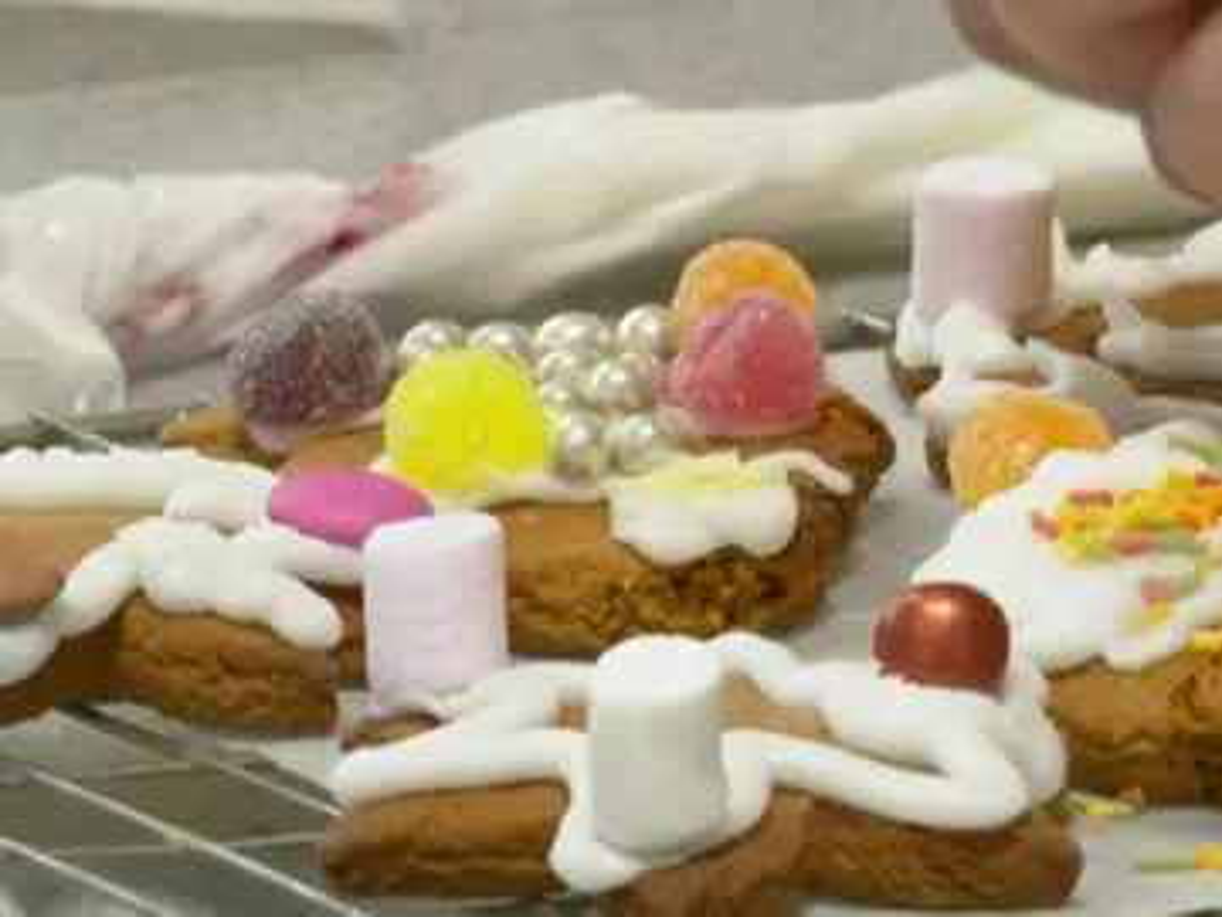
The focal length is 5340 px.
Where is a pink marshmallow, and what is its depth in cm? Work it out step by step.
Pixel: (432, 609)
Opposite edges: (409, 708), (456, 514)
Span in pixels = √((456 − 409)² + (708 − 514)²) = 200 px
Actual span ≈ 1.9 cm
Distance from the camera = focal length × actual span ÷ span in pixels = 5340 × 1.9 ÷ 200 = 50.7 cm
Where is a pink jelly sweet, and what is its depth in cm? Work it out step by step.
Pixel: (748, 368)
Opposite edges: (667, 392), (823, 351)
Span in pixels = √((823 − 667)² + (392 − 351)²) = 161 px
Actual span ≈ 1.7 cm
Distance from the camera = focal length × actual span ÷ span in pixels = 5340 × 1.7 ÷ 161 = 56.4 cm
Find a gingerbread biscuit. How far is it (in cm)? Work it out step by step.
Pixel: (588, 460)
Opposite edges: (181, 419), (874, 487)
Span in pixels = √((874 − 181)² + (487 − 419)²) = 696 px
Actual span ≈ 7.2 cm
Distance from the camera = focal length × actual span ÷ span in pixels = 5340 × 7.2 ÷ 696 = 55.2 cm
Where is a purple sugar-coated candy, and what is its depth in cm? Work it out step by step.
Pixel: (310, 361)
Opposite edges: (229, 382), (388, 344)
Span in pixels = √((388 − 229)² + (382 − 344)²) = 163 px
Actual span ≈ 1.7 cm
Distance from the camera = focal length × actual span ÷ span in pixels = 5340 × 1.7 ÷ 163 = 55.7 cm
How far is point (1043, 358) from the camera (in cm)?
58.8
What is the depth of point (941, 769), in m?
0.486
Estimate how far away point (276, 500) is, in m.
0.540
